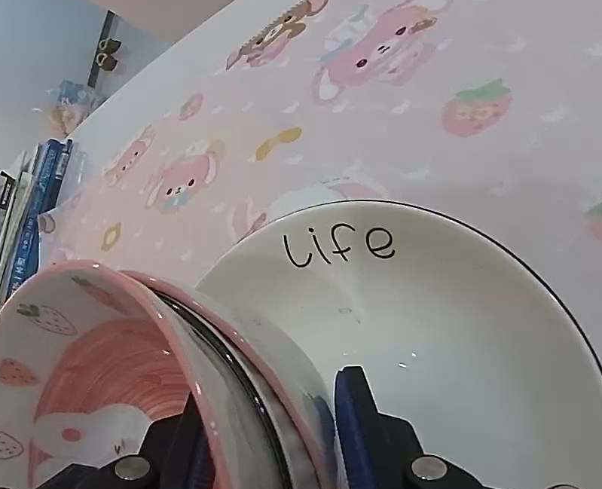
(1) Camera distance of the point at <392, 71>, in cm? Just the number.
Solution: 22.9
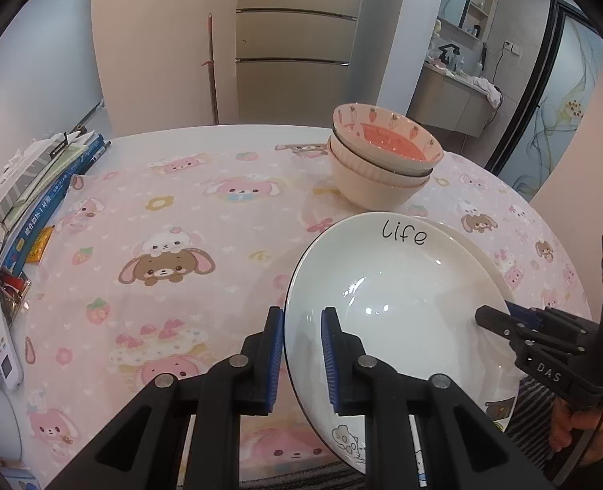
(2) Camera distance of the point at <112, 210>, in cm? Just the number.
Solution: 24.1
